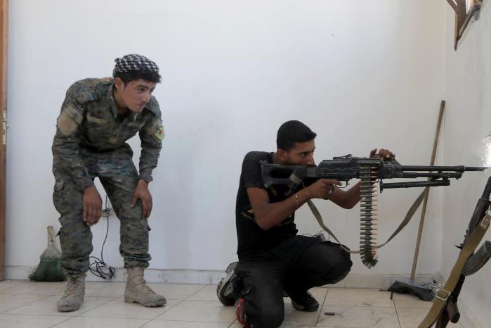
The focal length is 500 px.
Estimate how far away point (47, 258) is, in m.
3.41
